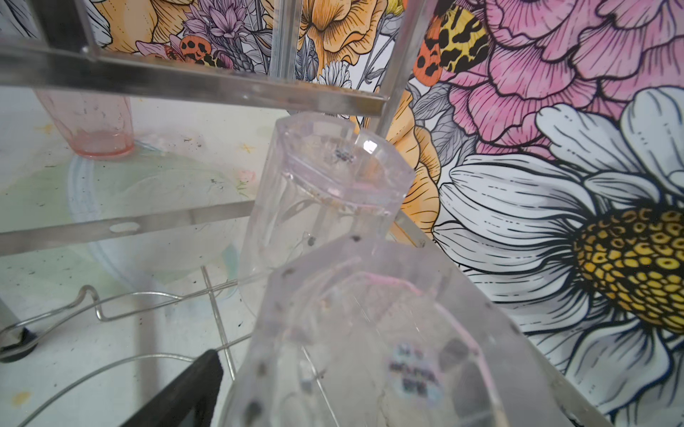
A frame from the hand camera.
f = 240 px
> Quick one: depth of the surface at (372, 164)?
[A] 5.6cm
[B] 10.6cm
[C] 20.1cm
[B]
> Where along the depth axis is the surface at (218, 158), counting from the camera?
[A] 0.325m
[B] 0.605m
[A]
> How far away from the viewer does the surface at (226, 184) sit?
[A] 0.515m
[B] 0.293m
[B]
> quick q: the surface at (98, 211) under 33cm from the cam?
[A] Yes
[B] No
[A]
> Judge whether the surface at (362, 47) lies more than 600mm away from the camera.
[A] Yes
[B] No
[B]
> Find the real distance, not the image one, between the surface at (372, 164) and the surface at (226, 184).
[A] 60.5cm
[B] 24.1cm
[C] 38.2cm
[B]
